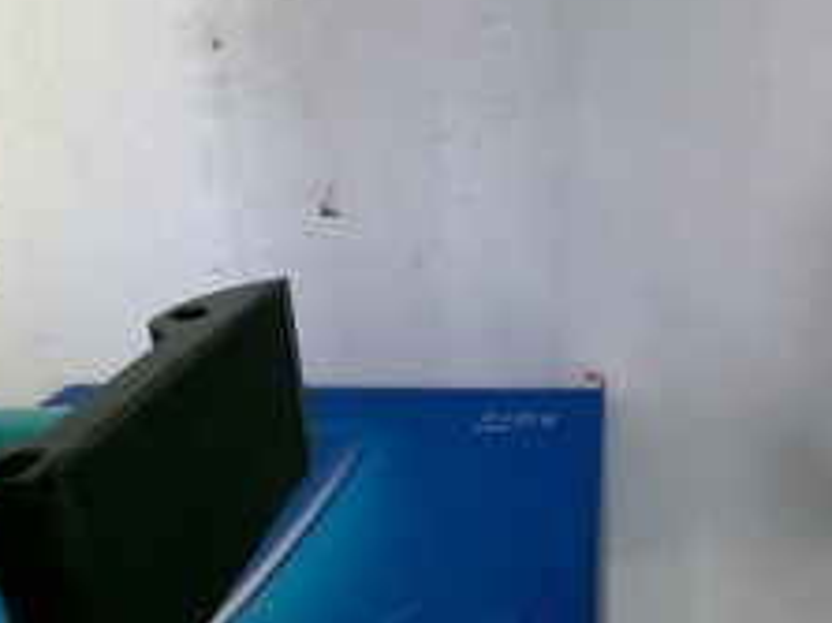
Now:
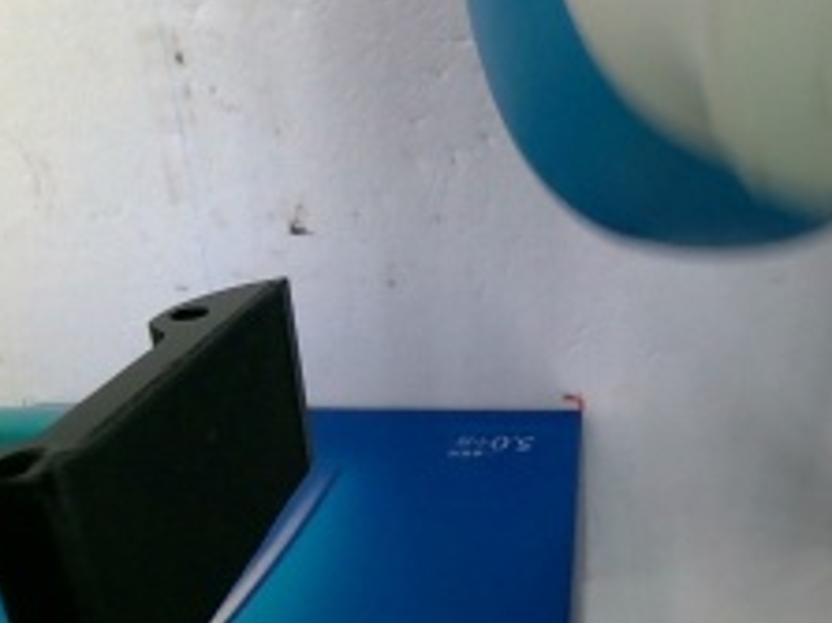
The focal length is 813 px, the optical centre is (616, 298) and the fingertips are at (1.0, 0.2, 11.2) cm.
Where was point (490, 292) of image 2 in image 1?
[515, 273]
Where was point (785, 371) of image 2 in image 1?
[799, 358]
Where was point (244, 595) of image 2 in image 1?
[282, 554]
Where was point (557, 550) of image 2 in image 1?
[582, 521]
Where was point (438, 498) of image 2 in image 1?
[464, 470]
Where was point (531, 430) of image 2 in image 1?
[555, 408]
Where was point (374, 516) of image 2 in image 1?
[404, 486]
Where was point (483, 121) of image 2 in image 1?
[508, 104]
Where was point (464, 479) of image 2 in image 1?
[489, 452]
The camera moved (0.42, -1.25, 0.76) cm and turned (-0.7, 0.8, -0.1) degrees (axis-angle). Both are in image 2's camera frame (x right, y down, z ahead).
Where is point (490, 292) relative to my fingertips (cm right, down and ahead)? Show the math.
In image 1: (515, 273)
Lens distortion: small
With the camera's turn undone = (515, 273) rotated by (0.7, -0.8, 0.1) degrees = (503, 263)
Disparity in y = 263 − 292 = -29 px
Pixels from centre = 263 − 298 = -35 px
Depth = (focal length × move down − pixels from centre × move ahead) ÷ disparity = (813 × (-1.25) − (-35) × 0.76) ÷ (-29) = (-1016.25 − (-26.6)) ÷ (-29) = -989.65 ÷ (-29) = 34.1 cm
Right of the camera = (x − centre x) × depth ÷ focal length = (490 − 616) × 34.1 ÷ 813 = -5.3 cm
Down from the camera = (y − centre y) × depth ÷ focal length = (292 − 298) × 34.1 ÷ 813 = -0.3 cm
Offset = (right, down, depth) − fingertips = (-5.3, -0.3, 34.1) − (1.0, 0.2, 11.2) = (-6.3, -0.5, 22.9) cm
Would closing now pinch that exact spot? no
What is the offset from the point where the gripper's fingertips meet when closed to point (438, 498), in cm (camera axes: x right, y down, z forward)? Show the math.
In image 1: (464, 470)
Lens distortion: small
With the camera's turn undone = (464, 470) rotated by (0.7, -0.8, 0.1) degrees = (452, 460)
Disparity in y = 460 − 498 = -38 px
Pixels from centre = 460 − 298 = 162 px
Depth = (focal length × move down − pixels from centre × move ahead) ÷ disparity = (813 × (-1.25) − 162 × 0.76) ÷ (-38) = (-1016.25 − 123.12) ÷ (-38) = -1139.37 ÷ (-38) = 30.0 cm
Right of the camera = (x − centre x) × depth ÷ focal length = (438 − 616) × 30.0 ÷ 813 = -6.6 cm
Down from the camera = (y − centre y) × depth ÷ focal length = (498 − 298) × 30.0 ÷ 813 = 7.4 cm
Offset = (right, down, depth) − fingertips = (-6.6, 7.4, 30.0) − (1.0, 0.2, 11.2) = (-7.6, 7.2, 18.8) cm
Would closing now pinch that exact spot? no
